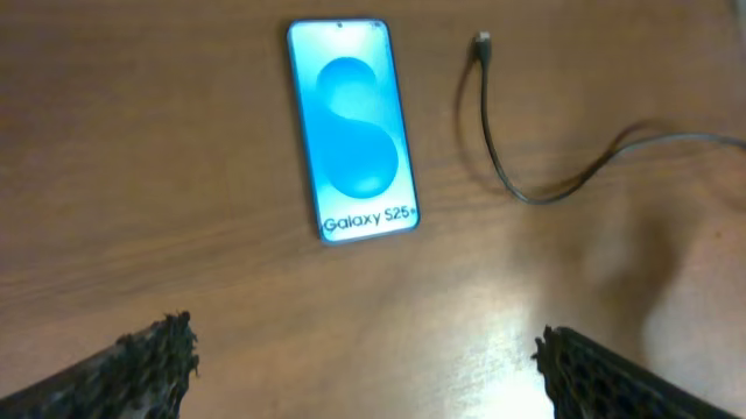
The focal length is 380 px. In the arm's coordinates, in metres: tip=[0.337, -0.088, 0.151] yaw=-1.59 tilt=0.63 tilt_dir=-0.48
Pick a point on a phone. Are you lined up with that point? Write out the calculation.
Phone: at (340, 48)
Spot straight below the gripper: (293, 283)
Offset right in the image ≈ 0.026 m
Offset up in the image ≈ 0.166 m
Image right, in the arm's axes = (cos(yaw), sin(yaw)) = (cos(-1.59), sin(-1.59)) = (-0.019, -1.000)
Image up, in the arm's axes = (-sin(yaw), cos(yaw)) = (1.000, -0.019)
Move = offset right × image right + offset up × image up = 0.026 × (-0.019, -1.000) + 0.166 × (1.000, -0.019) = (0.166, -0.029) m
New position = tip + move = (0.337, -0.088) + (0.166, -0.029) = (0.503, -0.117) m
Length of the move = √(0.166² + (-0.029)²) = 0.169 m
Lined up (within 0.02 m)? 0.169 ≥ 0.02, so no
